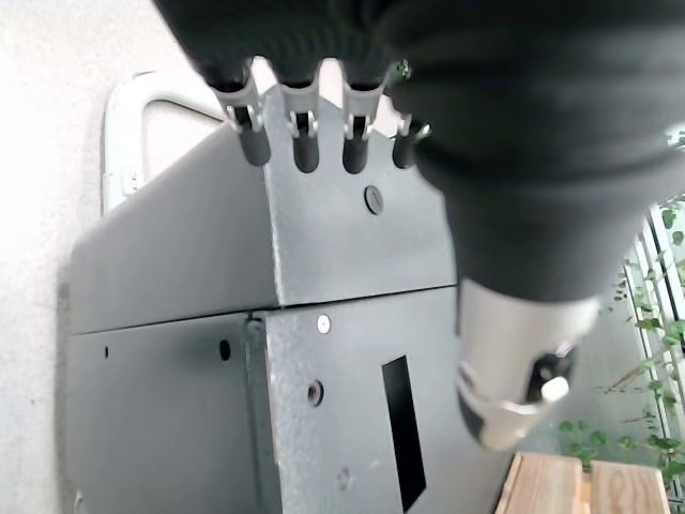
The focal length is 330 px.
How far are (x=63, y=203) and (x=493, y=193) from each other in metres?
0.630

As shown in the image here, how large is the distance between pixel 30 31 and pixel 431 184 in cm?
76.8

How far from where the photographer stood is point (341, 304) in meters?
0.209

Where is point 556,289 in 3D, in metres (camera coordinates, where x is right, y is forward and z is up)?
(0.039, 0.064, -0.003)

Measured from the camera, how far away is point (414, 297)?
0.289 meters

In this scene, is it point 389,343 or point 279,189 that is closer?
point 279,189

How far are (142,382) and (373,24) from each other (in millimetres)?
281

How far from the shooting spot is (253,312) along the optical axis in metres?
0.180

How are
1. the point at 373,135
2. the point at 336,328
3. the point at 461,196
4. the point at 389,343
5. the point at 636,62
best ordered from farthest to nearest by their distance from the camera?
the point at 373,135
the point at 389,343
the point at 336,328
the point at 461,196
the point at 636,62

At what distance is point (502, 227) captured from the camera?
6.0 cm

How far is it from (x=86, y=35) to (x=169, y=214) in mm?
583

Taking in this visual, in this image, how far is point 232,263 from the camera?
19.1 centimetres

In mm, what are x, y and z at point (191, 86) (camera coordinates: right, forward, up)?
(-310, 663, 368)

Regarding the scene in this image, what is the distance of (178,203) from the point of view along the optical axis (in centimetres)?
24.2

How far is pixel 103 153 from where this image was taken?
544mm

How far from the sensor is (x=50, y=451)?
421 millimetres

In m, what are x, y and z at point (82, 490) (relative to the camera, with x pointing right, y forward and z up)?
(-0.273, 0.342, -0.225)

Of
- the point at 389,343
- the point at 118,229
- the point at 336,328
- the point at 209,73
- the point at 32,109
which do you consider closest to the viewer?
the point at 209,73

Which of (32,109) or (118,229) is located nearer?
(118,229)

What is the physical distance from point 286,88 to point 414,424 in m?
0.231

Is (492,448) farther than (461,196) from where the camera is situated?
Yes

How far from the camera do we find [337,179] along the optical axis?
9.02 inches
